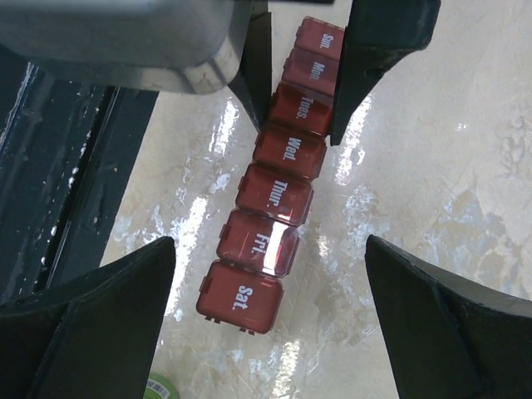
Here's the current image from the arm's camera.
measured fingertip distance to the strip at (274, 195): 3.7 cm
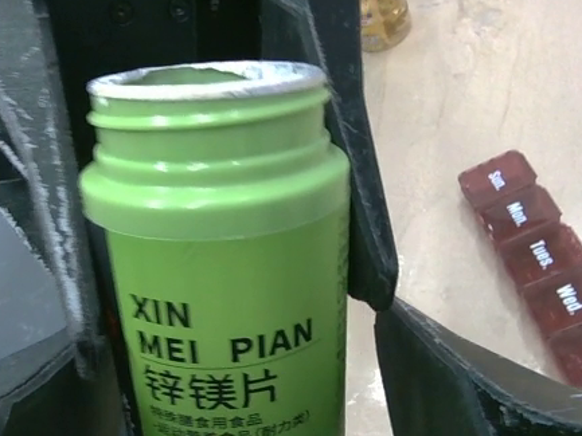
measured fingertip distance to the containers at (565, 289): 19.9 cm
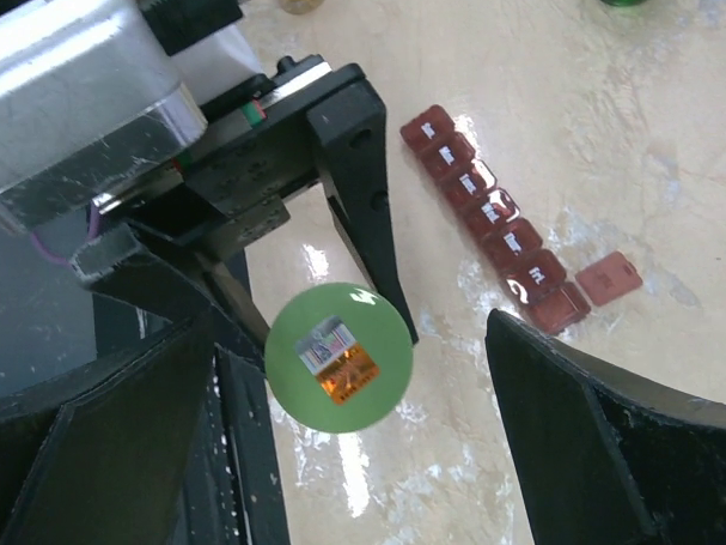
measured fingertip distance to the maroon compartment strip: 23.8 cm
